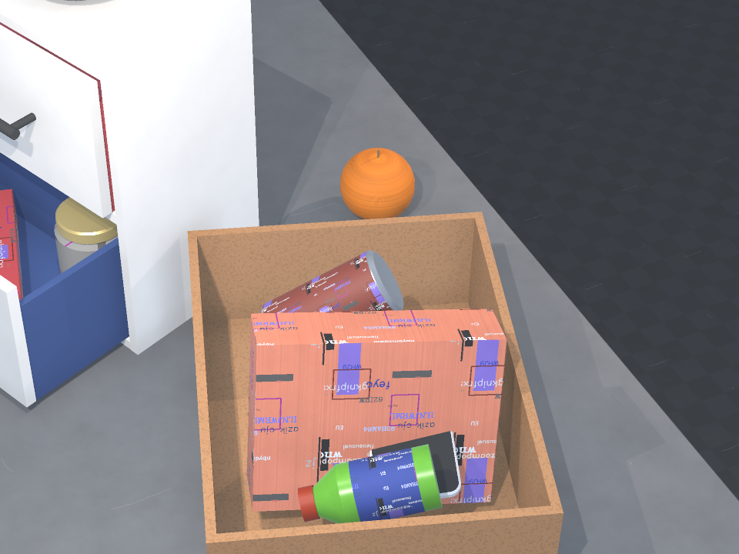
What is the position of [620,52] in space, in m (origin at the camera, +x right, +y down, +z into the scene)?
(0.493, -0.441, 3.207)

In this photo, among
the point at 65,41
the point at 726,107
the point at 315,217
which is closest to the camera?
the point at 65,41

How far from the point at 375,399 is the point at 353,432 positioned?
37 mm

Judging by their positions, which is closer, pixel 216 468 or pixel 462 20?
pixel 216 468

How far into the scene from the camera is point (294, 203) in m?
1.862

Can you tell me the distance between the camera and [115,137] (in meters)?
1.490

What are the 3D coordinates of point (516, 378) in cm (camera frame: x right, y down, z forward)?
(13.4, 9.4, 149.5)

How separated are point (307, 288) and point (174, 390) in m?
0.215

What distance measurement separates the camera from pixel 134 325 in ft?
5.407

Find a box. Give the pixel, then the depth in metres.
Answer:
[369, 394], 1.441 metres

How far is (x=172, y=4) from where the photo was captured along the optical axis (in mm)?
1532

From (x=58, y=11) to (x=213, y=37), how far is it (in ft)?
0.479

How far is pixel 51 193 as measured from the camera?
173.9 centimetres

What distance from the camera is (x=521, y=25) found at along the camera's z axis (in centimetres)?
327.3

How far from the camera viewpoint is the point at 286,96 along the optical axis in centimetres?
201.7

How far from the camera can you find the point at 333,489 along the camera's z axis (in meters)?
1.391

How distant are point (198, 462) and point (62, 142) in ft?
1.084

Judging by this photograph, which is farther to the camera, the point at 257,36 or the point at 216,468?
the point at 257,36
